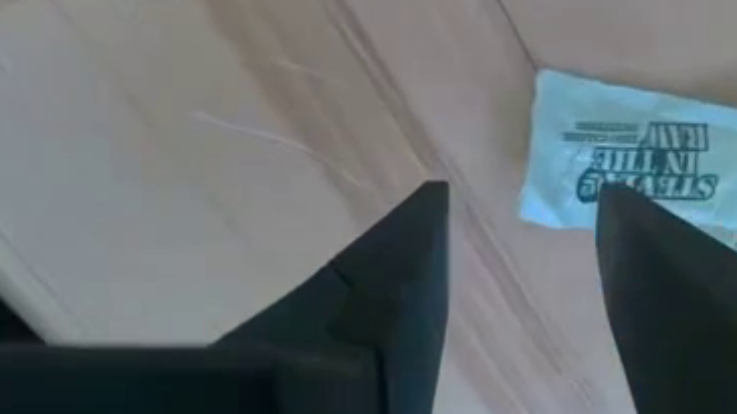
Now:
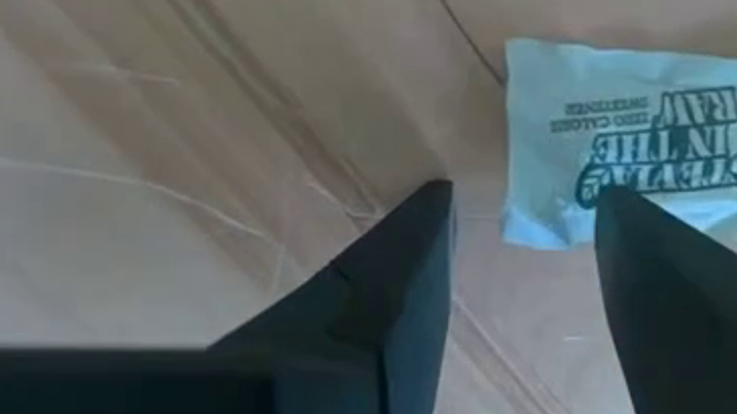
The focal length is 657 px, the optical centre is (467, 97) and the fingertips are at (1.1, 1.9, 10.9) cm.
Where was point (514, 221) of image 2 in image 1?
[528, 203]
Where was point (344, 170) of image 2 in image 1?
[434, 148]
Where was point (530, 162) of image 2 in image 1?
[544, 161]
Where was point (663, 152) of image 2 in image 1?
[646, 166]
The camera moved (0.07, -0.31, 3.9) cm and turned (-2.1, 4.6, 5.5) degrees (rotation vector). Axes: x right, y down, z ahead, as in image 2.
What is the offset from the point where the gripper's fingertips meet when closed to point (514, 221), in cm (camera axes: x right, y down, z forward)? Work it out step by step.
Match in image 1: (528, 203)
Lens distortion: small
Corrected for the turn = (528, 203) rotated by (2.1, -4.6, -5.5) degrees = (484, 174)
Parallax in y = 174 - 221 = -47 px
Pixels from centre = 174 - 97 = 77 px
Depth = (focal length * move down - pixels from centre * move ahead) / parallax = (657 * (-0.31) - 77 * 3.9) / (-47) = (-203.67 - 300.3) / (-47) = -503.97 / (-47) = 10.7 cm
Right of the camera = (x - centre x) * depth / focal length = (514 - 467) * 10.7 / 657 = 0.8 cm
Down from the camera = (y - centre y) * depth / focal length = (221 - 97) * 10.7 / 657 = 2.0 cm
From the fingertips = (right, down, depth) - fingertips = (0.8, 2.0, 10.7) - (1.1, 1.9, 10.9) = (-0.3, 0.1, -0.2) cm
Between the fingers? yes
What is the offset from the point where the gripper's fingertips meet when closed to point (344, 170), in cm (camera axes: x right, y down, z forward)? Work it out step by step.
Match in image 1: (434, 148)
Lens distortion: small
Corrected for the turn = (434, 148) rotated by (2.1, -4.6, -5.5) degrees = (385, 130)
Parallax in x = 385 - 344 = 41 px
Pixels from centre = 385 - 467 = -82 px
Depth = (focal length * move right - pixels from centre * move ahead) / parallax = (657 * 0.07 - (-82) * 3.9) / 41 = (45.99 - (-319.8)) / 41 = 365.79 / 41 = 8.9 cm
Right of the camera = (x - centre x) * depth / focal length = (344 - 467) * 8.9 / 657 = -1.7 cm
Down from the camera = (y - centre y) * depth / focal length = (170 - 97) * 8.9 / 657 = 1.0 cm
From the fingertips = (right, down, depth) - fingertips = (-1.7, 1.0, 8.9) - (1.1, 1.9, 10.9) = (-2.8, -0.9, -2.0) cm
Between the fingers? maybe
